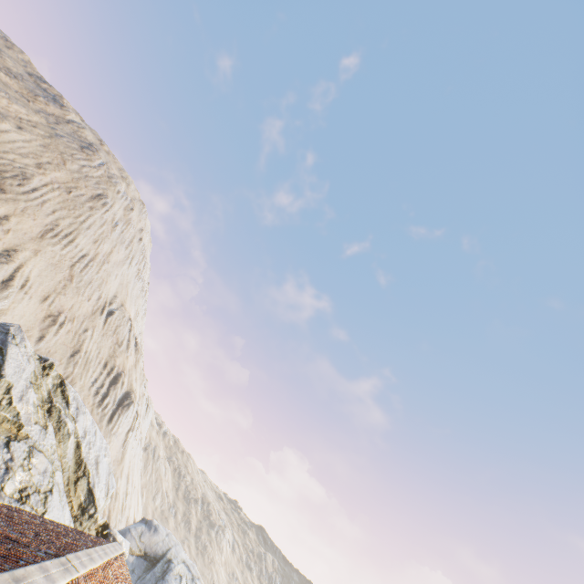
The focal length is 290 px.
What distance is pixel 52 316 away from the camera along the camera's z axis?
115 ft

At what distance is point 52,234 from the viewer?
39094mm

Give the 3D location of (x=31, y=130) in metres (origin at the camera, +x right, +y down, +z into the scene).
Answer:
(-38.70, -23.92, 43.38)

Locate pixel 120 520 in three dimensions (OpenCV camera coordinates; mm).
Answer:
(-20490, 27374, 34969)

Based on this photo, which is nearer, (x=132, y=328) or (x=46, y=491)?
(x=46, y=491)

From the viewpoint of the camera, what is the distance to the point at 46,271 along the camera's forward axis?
119 feet

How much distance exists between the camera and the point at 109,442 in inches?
1464

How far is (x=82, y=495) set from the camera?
15.6 meters

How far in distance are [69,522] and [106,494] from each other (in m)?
4.12

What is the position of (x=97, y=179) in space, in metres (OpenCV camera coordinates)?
(-37.40, -21.64, 56.06)

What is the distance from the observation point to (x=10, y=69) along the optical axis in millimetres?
50156

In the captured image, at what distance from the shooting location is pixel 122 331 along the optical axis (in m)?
51.4

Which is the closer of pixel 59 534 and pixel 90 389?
pixel 59 534

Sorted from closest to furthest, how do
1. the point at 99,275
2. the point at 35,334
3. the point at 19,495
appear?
the point at 19,495, the point at 35,334, the point at 99,275

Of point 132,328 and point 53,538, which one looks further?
point 132,328

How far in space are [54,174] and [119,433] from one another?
128 ft

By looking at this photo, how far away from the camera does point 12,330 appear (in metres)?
14.6

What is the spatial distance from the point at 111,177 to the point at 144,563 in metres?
66.5

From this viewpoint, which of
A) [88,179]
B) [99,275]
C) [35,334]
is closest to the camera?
[35,334]

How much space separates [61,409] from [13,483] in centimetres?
493

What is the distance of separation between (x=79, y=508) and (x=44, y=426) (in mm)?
4999

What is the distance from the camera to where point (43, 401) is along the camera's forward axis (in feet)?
50.6

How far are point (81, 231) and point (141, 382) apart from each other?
2792 cm
